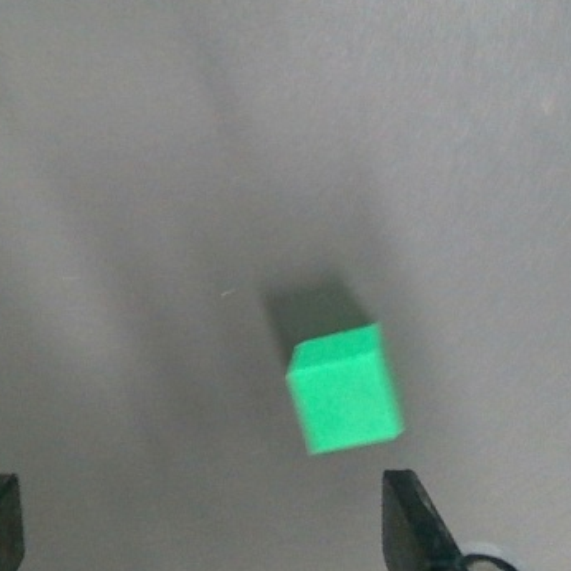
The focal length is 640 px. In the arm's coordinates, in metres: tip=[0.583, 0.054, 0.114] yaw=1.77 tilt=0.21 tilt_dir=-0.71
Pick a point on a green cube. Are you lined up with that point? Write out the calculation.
Green cube: pixel (342, 390)
Where the gripper would land: (266, 358)
Gap right in the picture ≈ 0.033 m
Gap up in the picture ≈ 0.001 m
Picture right, in the arm's axes = (cos(yaw), sin(yaw)) = (cos(1.77), sin(1.77)) = (-0.198, 0.980)
Picture up, in the arm's axes = (-sin(yaw), cos(yaw)) = (-0.980, -0.198)
Move = gap right × picture right + gap up × picture up = 0.033 × (-0.198, 0.980) + 0.001 × (-0.980, -0.198) = (-0.008, 0.032) m
Goal = tip + move = (0.583, 0.054) + (-0.008, 0.032) = (0.575, 0.086) m
Length of the move = √((-0.008)² + 0.032²) = 0.033 m
Lined up (within 0.02 m)? 0.033 ≥ 0.02, so no
